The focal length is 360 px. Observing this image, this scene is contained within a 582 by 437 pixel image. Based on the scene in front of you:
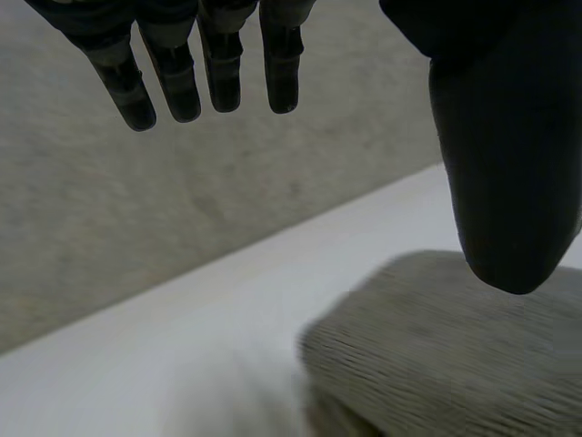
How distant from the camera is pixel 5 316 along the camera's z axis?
0.530 m

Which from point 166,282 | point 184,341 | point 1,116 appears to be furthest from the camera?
point 166,282

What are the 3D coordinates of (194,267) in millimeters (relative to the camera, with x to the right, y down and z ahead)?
(-177, 83, 648)

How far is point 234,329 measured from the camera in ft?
1.359

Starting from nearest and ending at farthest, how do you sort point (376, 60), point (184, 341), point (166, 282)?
point (184, 341), point (166, 282), point (376, 60)

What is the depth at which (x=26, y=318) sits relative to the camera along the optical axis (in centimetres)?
54.3

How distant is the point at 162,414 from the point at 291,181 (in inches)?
19.39

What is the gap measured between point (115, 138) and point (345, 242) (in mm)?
406

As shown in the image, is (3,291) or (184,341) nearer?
(184,341)

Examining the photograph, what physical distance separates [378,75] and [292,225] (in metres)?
0.387

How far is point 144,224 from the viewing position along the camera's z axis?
0.604 meters

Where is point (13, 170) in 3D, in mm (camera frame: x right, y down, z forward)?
(-408, -74, 517)

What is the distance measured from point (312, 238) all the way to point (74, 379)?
0.397 metres

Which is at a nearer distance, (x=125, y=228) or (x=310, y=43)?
(x=125, y=228)

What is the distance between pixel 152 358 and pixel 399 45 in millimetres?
791

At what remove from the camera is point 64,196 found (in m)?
0.549

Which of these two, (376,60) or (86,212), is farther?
(376,60)

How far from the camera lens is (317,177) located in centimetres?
74.5

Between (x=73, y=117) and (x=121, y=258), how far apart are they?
23.1cm

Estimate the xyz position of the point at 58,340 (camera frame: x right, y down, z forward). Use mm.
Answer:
(-347, 176, 526)

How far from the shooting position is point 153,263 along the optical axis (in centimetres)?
61.8

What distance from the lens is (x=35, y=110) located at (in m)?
0.521

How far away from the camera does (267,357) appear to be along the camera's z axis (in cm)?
34.8
